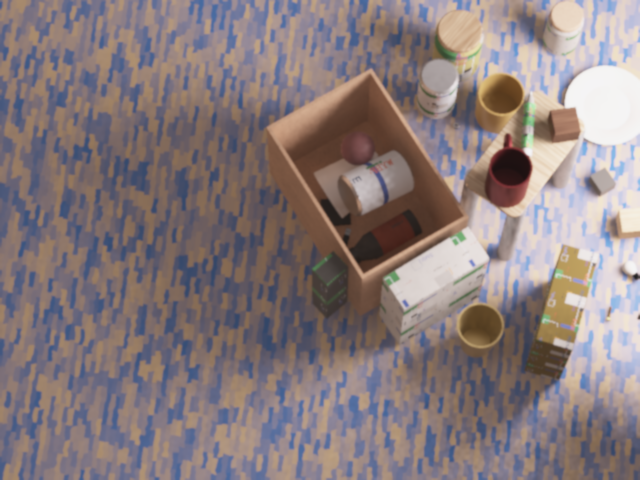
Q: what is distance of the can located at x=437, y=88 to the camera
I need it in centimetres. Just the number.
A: 354
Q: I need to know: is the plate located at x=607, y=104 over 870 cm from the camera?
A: No
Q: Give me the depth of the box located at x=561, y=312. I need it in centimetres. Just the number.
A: 334
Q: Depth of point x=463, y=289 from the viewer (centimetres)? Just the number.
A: 344
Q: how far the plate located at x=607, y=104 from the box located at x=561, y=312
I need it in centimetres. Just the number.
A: 49
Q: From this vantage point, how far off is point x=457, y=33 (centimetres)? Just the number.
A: 356
